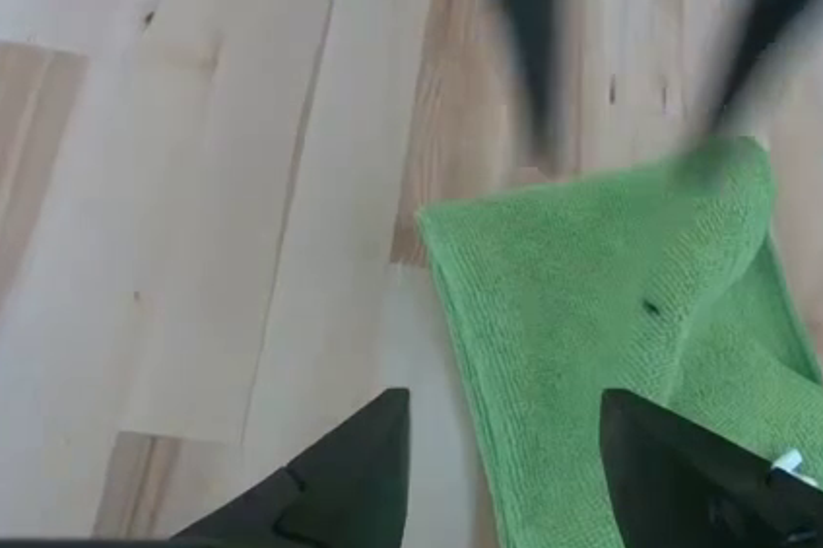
Question: How deep is the lime green towel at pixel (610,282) relative to the fingertips, in the gripper's pointing direction? I need it in centimeters.
Answer: 14.8 cm

Question: Determine whether the lime green towel is positioned to the right of the gripper in the frame. True or false?
Answer: true

